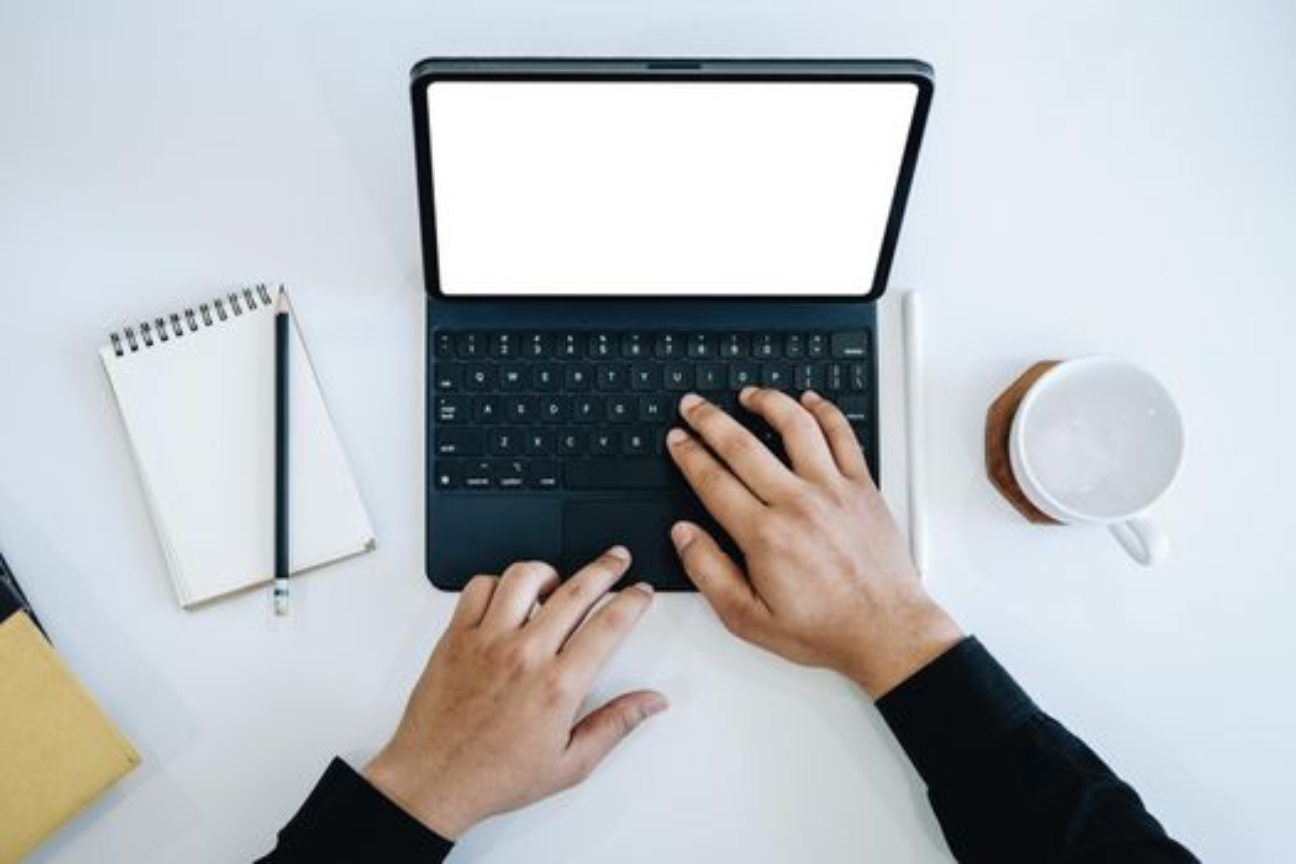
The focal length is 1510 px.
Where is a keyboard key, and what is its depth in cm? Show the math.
Pixel: (618, 475)
Edge pixels: (564, 475), (672, 475)
Size in the image = 672 - 564 = 108 px
Physical size ≈ 6.0 cm
Depth = focal length · physical size / size in the image = 1510 · 6.0 / 108 = 83.9 cm
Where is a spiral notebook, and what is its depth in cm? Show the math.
Pixel: (230, 445)
Edge pixels: (174, 314), (292, 571)
Size in the image = √((292 - 174)² + (571 - 314)²) = 283 px
Physical size ≈ 15.5 cm
Depth = focal length · physical size / size in the image = 1510 · 15.5 / 283 = 82.7 cm
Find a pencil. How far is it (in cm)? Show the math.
Pixel: (282, 455)
Edge pixels: (280, 613), (282, 287)
Size in the image = √((282 - 280)² + (613 - 287)²) = 326 px
Physical size ≈ 17.6 cm
Depth = focal length · physical size / size in the image = 1510 · 17.6 / 326 = 81.5 cm
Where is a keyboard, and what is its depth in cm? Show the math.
Pixel: (610, 401)
Edge pixels: (433, 425), (872, 366)
Size in the image = √((872 - 433)² + (425 - 366)²) = 443 px
Physical size ≈ 24.5 cm
Depth = focal length · physical size / size in the image = 1510 · 24.5 / 443 = 83.5 cm
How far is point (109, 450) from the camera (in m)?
0.83
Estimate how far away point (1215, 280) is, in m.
0.87
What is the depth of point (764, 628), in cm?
80.0
